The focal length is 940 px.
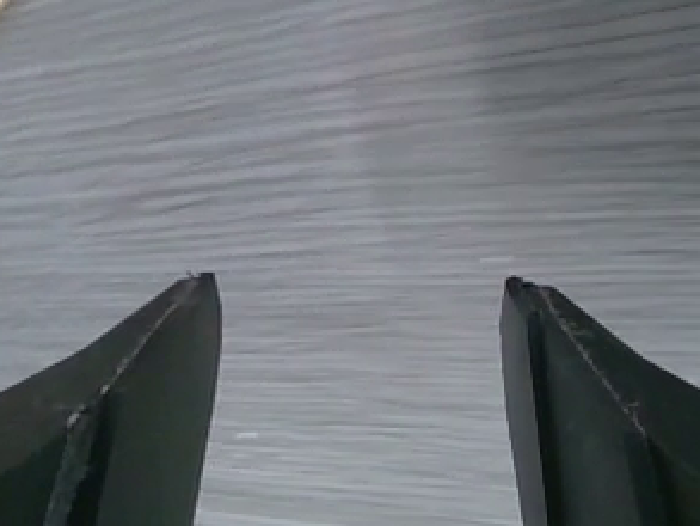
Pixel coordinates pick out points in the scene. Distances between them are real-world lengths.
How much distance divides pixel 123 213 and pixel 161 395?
0.443ft

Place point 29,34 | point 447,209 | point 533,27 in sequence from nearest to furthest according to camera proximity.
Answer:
point 533,27, point 447,209, point 29,34

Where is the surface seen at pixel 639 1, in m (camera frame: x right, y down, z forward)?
(0.051, -0.046, 0.160)

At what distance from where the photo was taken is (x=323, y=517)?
9.92 inches

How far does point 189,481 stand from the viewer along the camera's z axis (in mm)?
129

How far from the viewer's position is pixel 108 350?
11.2 cm

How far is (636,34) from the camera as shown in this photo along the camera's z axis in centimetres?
16.3

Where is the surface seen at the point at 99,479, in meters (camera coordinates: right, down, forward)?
(-0.023, 0.020, 0.089)

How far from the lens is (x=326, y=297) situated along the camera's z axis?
0.220m

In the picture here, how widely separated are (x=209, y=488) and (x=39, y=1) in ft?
0.455

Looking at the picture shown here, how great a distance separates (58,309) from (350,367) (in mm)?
92

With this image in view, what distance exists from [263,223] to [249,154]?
0.017 meters

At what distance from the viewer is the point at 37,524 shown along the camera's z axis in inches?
2.92

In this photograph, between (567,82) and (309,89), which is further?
(309,89)

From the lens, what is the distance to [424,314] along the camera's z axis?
0.688 ft

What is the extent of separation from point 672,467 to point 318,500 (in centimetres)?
18.3

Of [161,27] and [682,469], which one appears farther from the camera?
[161,27]

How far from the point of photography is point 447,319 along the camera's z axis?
20.7 centimetres

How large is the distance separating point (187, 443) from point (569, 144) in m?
0.094

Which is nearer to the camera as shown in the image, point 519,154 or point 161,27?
point 519,154

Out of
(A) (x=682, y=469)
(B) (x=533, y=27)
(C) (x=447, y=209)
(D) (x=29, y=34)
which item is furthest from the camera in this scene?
(D) (x=29, y=34)

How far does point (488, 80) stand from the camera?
0.588 feet

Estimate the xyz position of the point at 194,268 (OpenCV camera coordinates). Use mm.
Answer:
(-39, 1, 236)
